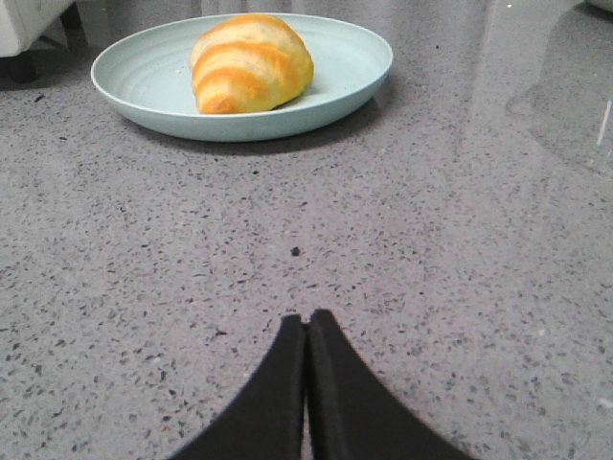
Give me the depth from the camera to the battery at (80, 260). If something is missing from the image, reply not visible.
not visible

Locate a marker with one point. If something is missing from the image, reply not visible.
not visible

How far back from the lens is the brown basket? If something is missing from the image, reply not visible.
not visible

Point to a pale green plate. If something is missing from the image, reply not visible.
(346, 81)

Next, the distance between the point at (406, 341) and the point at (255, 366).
5.3 centimetres

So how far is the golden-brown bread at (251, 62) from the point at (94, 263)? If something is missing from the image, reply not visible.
15.5 centimetres

